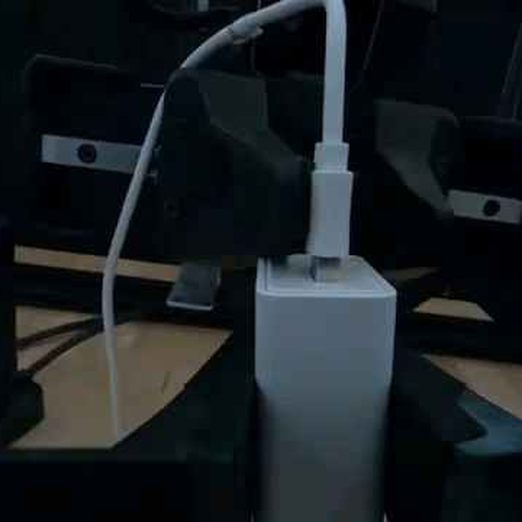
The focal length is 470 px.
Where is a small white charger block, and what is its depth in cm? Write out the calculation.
Position in the image: (325, 321)
Edge pixels: (258, 388), (389, 388)
Span in pixels = 389 − 258 = 131 px
Physical span ≈ 2.2 cm
Depth = focal length × physical span / span in pixels = 470 × 2.2 / 131 = 7.9 cm
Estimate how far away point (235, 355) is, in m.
0.088
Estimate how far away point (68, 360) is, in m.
0.446
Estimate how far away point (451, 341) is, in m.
0.543
